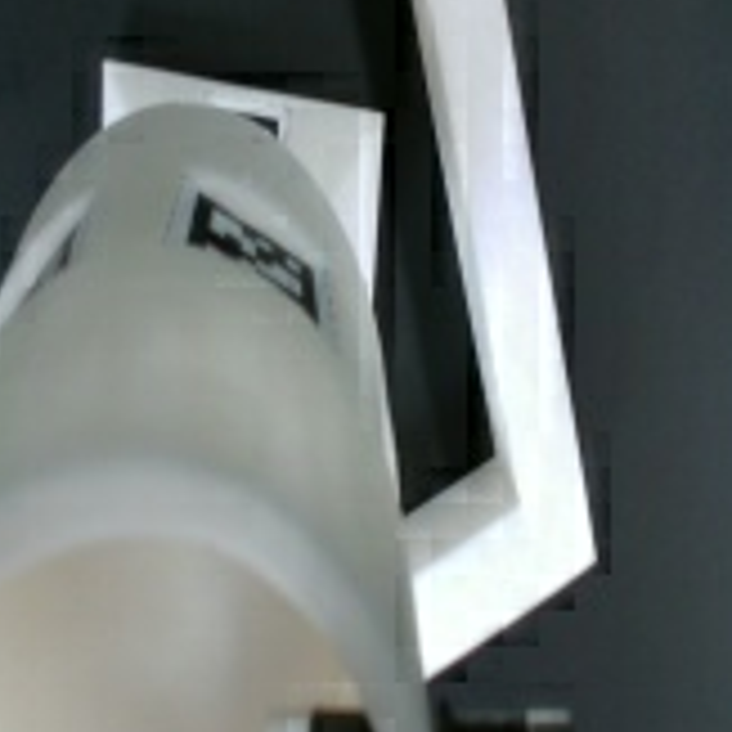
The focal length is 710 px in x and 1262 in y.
Operator: Depth reading at pixel (473, 20)?
Robot: 0.203 m.
Operator: For the log: distance between pixel (437, 473) and pixel (496, 267)?
Robot: 0.055 m.
Operator: How far is pixel (496, 267) from where the picture was taken?
Robot: 0.212 m.
Operator: i need the depth for pixel (716, 536)
Robot: 0.261 m.
Operator: distance between pixel (473, 20) and pixel (581, 74)?
Robot: 0.054 m.
Operator: What's the camera's distance to pixel (374, 217)?
Robot: 0.223 m.
Operator: What's the distance from my viewpoint to pixel (370, 83)?
Robot: 0.233 m.
